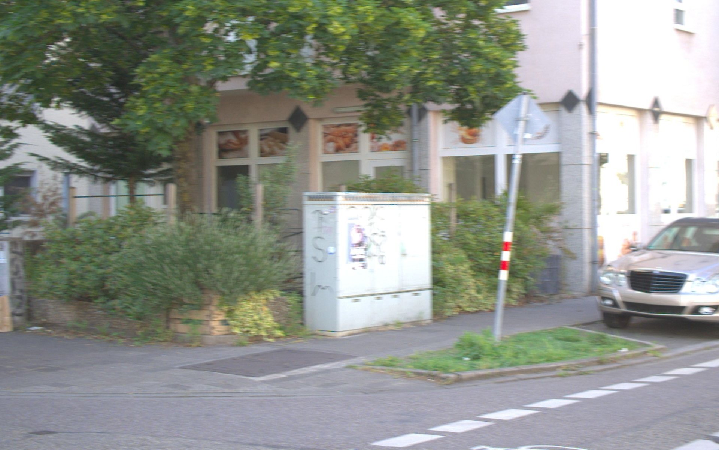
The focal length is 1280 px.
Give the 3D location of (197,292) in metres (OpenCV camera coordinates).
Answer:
(-1.73, 0.77, 13.87)

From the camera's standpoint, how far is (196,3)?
15607 millimetres

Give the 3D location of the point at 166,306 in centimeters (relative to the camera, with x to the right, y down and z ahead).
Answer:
(-213, 96, 1436)

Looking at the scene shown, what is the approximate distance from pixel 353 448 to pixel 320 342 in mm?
6016

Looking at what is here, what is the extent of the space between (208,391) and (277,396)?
25.4 inches

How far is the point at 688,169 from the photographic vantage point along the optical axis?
25552 millimetres

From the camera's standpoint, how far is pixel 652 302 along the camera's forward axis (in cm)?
1525

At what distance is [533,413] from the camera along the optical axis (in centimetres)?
960

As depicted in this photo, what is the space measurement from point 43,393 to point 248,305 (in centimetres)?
331

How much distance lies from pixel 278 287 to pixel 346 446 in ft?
19.7

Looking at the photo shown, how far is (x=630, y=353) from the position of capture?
13653 mm

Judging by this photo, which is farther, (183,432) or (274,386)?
(274,386)

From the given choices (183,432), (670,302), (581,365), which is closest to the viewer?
(183,432)

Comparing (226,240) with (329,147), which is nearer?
(226,240)

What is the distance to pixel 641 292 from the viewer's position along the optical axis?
15.5 metres

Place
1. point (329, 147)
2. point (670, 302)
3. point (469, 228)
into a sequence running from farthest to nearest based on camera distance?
point (329, 147) → point (469, 228) → point (670, 302)

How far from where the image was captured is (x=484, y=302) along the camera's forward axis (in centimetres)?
1783

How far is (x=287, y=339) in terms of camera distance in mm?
14422

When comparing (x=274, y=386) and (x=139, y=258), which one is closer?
(x=274, y=386)

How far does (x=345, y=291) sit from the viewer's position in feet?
48.3

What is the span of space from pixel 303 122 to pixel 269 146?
4.22 feet

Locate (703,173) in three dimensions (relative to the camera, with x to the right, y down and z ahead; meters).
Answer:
(6.83, -0.92, 25.32)

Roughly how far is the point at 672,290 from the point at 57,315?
7543mm
